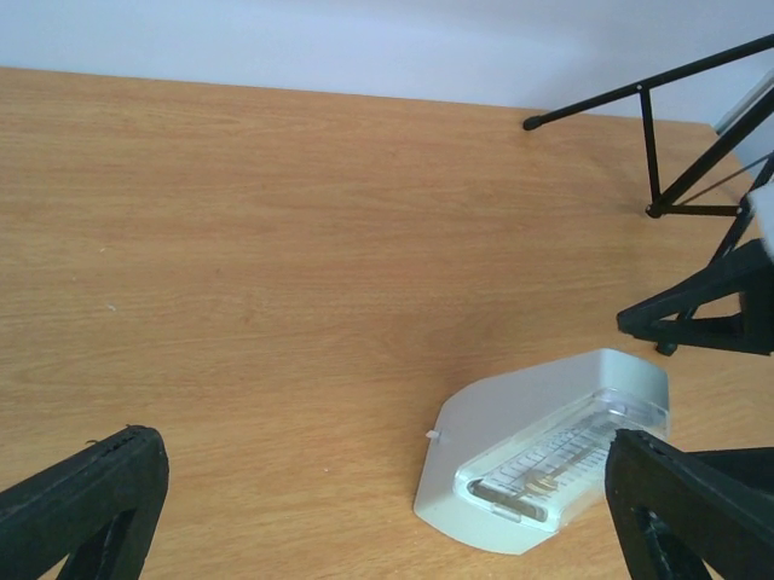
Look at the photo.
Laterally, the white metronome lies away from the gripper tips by 3.0 inches right.
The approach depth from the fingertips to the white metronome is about 5.4 inches.
